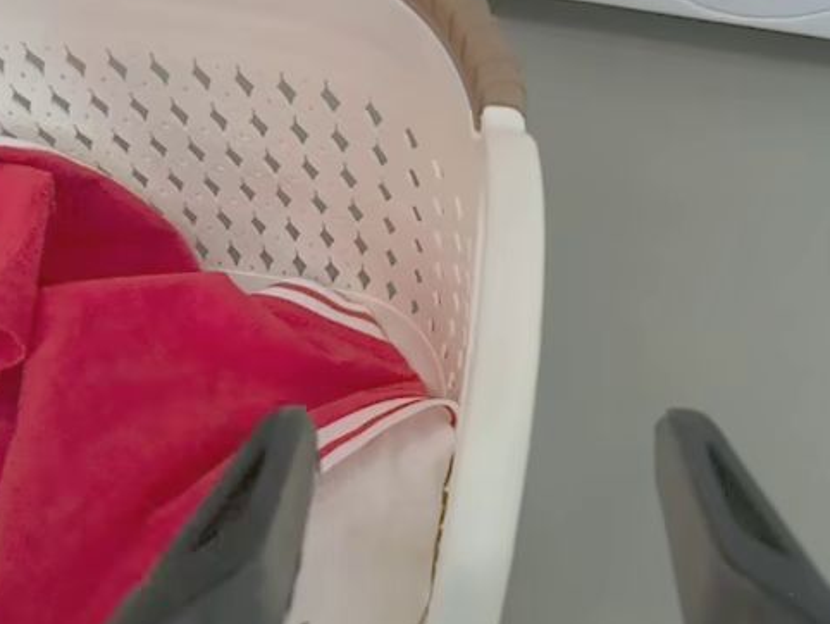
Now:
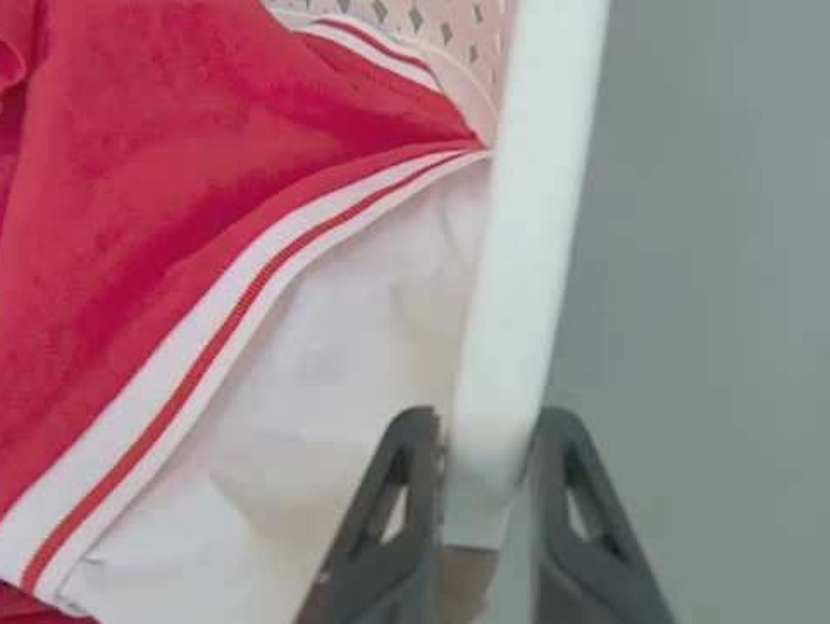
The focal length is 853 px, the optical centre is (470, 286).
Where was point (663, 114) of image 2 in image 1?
[573, 351]
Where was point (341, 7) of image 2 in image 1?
[298, 270]
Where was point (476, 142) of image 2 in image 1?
[421, 386]
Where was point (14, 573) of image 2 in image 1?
out of view
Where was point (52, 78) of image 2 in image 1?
[47, 358]
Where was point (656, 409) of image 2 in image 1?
[584, 621]
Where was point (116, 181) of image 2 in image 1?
[99, 445]
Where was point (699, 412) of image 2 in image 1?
[622, 622]
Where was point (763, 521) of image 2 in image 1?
out of view
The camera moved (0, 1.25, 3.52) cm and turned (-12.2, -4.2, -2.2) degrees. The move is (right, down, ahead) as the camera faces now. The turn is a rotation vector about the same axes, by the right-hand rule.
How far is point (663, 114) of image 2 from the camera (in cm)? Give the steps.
In image 1: (573, 351)
Lens distortion: small
Corrected for the turn = (573, 351) rotated by (12.2, 4.2, 2.2) degrees = (639, 173)
Parallax in y = 173 - 114 = 59 px
Pixels from centre = 173 - 286 = -113 px
Depth = (focal length × move down - pixels from centre × move ahead) / parallax = (853 × 1.25 - (-113) × 3.52) / 59 = (1066.25 - (-397.76)) / 59 = 1464.01 / 59 = 24.8 cm
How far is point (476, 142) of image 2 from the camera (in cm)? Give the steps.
In image 1: (421, 386)
Lens distortion: small
Corrected for the turn = (421, 386) rotated by (12.2, 4.2, 2.2) degrees = (484, 203)
Parallax in y = 203 - 142 = 61 px
Pixels from centre = 203 - 286 = -83 px
Depth = (focal length × move down - pixels from centre × move ahead) / parallax = (853 × 1.25 - (-83) × 3.52) / 61 = (1066.25 - (-292.16)) / 61 = 1358.41 / 61 = 22.3 cm
